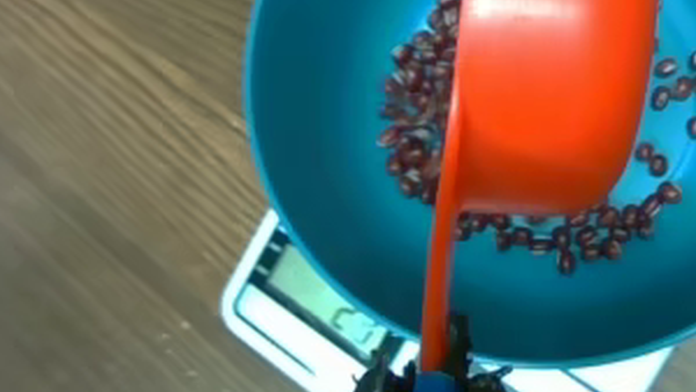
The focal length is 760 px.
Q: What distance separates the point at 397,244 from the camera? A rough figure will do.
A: 24cm or so.
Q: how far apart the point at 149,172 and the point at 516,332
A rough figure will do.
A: I'd say 20cm.
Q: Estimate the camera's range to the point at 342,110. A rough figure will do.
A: I'd say 25cm.
